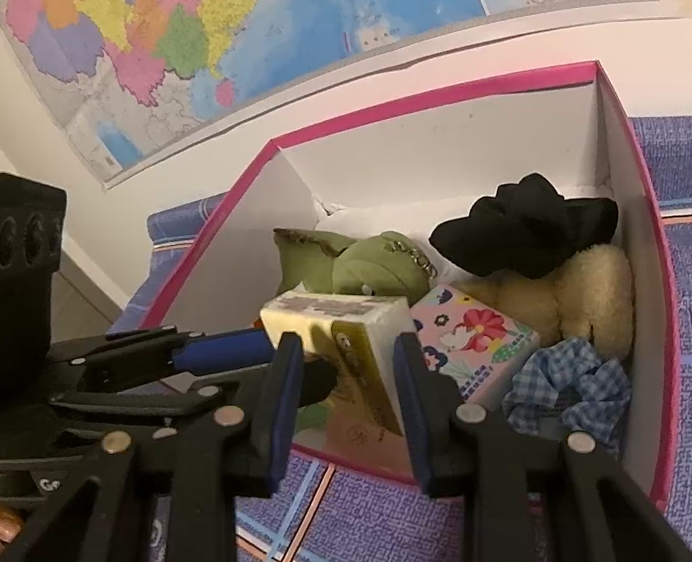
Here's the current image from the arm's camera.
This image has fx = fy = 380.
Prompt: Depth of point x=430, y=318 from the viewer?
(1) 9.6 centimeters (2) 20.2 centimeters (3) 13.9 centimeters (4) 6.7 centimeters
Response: (2) 20.2 centimeters

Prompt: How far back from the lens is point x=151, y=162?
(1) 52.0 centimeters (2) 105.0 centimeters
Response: (1) 52.0 centimeters

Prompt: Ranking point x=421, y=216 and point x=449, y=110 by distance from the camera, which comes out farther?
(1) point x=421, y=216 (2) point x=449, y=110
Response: (1) point x=421, y=216

